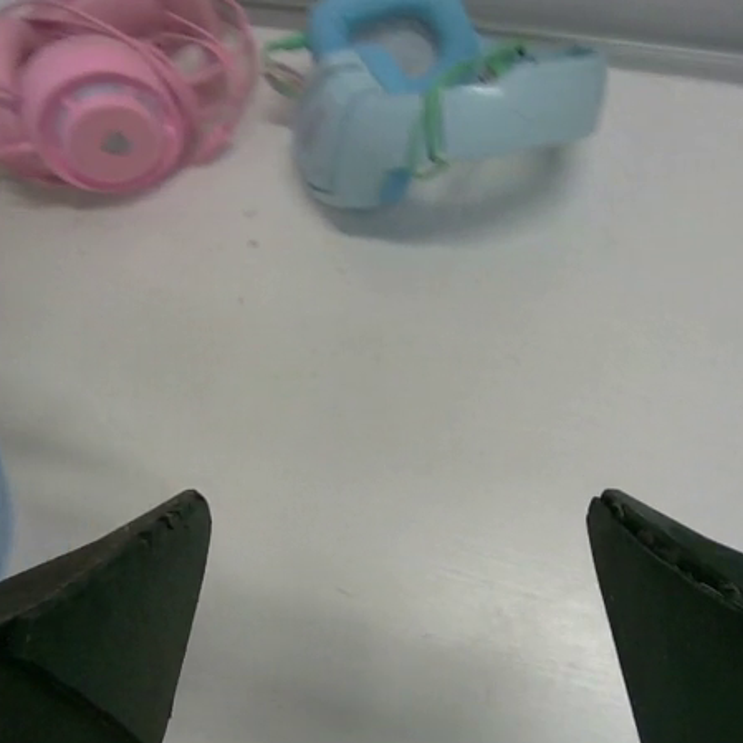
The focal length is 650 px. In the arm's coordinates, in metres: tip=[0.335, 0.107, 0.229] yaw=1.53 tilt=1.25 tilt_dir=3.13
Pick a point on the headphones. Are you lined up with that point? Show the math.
Headphones: at (80, 95)
Going straight down, the gripper lands at: (441, 610)
Error right in the picture ≈ -0.213 m
Error up in the picture ≈ 0.305 m
Picture right, in the arm's axes = (cos(yaw), sin(yaw)) = (cos(1.53), sin(1.53)) = (0.041, 0.999)
Picture up, in the arm's axes = (-sin(yaw), cos(yaw)) = (-0.999, 0.041)
Move = error right * picture right + error up * picture up = -0.213 * (0.041, 0.999) + 0.305 * (-0.999, 0.041) = (-0.313, -0.200) m
Target = tip + move = (0.335, 0.107) + (-0.313, -0.200) = (0.022, -0.093) m
Distance to move = sqrt((-0.313)^2 + (-0.200)^2) = 0.371 m
Lined up (within 0.02 m)? 0.371 >= 0.02, so no
